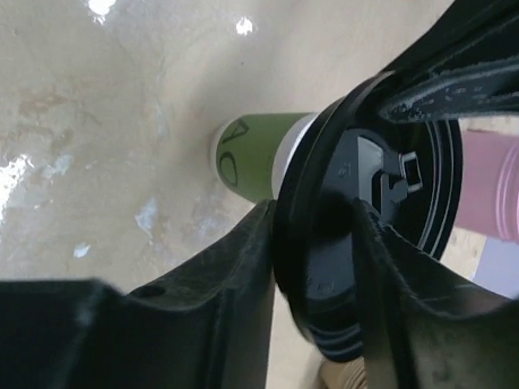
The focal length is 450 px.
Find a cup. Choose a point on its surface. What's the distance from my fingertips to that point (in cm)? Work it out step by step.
Where the fingertips would meet: at (314, 207), depth ~ 14.9 cm
Cup: at (253, 147), depth ~ 30.0 cm
Forward = object depth - fingertip depth = 30.0 - 14.9 = 15.1 cm
Right of the fingertips ~ -4.2 cm
Down from the fingertips ~ -2.2 cm
Distance = sqrt(forward**2 + right**2 + down**2) = sqrt(15.1**2 + (-4.2)**2 + (-2.2)**2) = 15.8 cm
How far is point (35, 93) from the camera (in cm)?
26.2
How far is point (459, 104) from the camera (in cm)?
14.6
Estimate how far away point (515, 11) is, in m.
0.125
